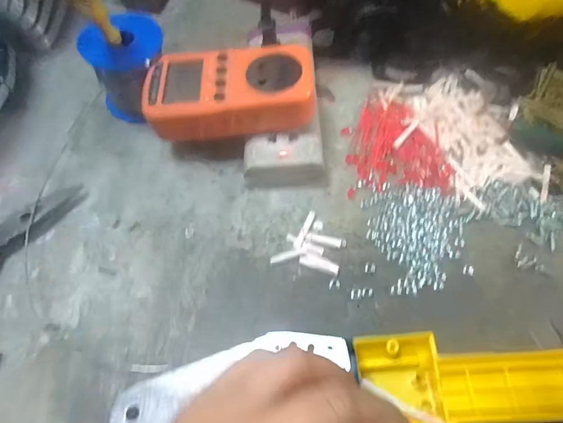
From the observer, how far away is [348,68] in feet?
1.241

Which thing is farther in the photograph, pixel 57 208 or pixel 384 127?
pixel 384 127

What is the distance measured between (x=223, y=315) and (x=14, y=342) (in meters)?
0.136

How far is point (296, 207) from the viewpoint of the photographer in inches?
11.88

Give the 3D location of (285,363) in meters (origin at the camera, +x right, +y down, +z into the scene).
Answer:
(0.001, 0.054, 0.135)

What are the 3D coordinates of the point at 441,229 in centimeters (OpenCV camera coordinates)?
(12.2, 1.3, 28.8)

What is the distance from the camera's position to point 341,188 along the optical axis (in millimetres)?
310

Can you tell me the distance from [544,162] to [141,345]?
13.30 inches

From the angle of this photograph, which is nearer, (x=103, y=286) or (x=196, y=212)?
(x=103, y=286)

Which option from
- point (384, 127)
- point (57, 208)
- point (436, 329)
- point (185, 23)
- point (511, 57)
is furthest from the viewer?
point (185, 23)

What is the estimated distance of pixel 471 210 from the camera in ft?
0.972

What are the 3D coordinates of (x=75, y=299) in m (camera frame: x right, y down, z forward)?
(-0.142, 0.061, 0.262)

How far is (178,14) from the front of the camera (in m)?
0.431

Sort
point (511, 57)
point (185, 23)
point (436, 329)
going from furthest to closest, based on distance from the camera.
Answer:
1. point (185, 23)
2. point (511, 57)
3. point (436, 329)

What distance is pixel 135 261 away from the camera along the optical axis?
0.904 feet

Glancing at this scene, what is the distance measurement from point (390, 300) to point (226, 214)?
13.7cm

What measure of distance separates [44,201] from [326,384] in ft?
0.855

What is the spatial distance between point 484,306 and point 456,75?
23.0 cm

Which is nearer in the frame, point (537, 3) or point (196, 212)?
point (196, 212)

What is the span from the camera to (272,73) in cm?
28.4

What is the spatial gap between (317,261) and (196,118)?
5.45 inches

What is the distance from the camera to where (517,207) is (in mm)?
297

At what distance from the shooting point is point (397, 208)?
0.298 metres
